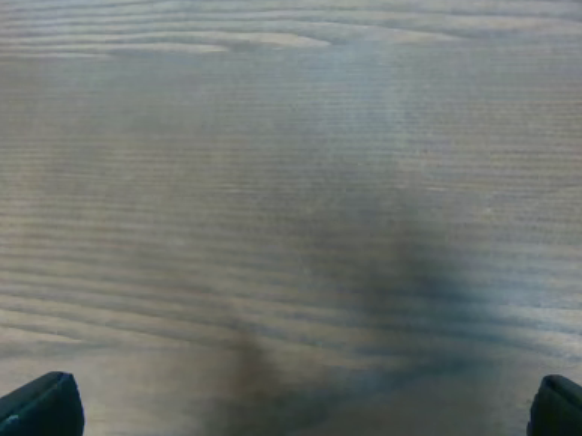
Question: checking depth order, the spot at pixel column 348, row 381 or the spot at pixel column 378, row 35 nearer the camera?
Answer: Should be the spot at pixel column 348, row 381.

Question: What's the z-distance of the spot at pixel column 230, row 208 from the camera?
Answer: 9 in from the camera.

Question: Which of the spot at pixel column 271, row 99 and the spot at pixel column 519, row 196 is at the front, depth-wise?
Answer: The spot at pixel column 519, row 196 is closest.

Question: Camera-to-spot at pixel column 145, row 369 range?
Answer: Roughly 8 in.

